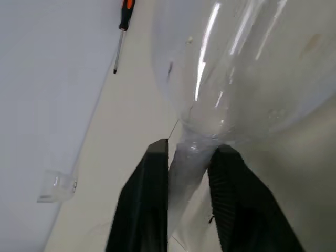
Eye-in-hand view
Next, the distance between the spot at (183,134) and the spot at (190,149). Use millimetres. 7 mm
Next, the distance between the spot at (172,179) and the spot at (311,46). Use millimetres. 130 mm
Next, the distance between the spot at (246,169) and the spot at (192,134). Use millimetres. 24 mm
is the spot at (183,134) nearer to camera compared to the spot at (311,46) Yes
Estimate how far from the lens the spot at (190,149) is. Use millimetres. 82 mm
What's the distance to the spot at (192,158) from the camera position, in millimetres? 83 mm
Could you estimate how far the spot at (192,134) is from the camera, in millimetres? 84 mm
